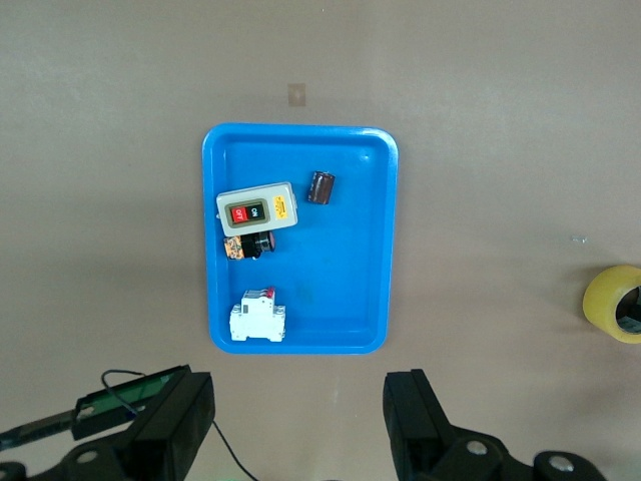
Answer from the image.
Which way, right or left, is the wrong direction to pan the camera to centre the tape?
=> left
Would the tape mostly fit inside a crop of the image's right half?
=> yes
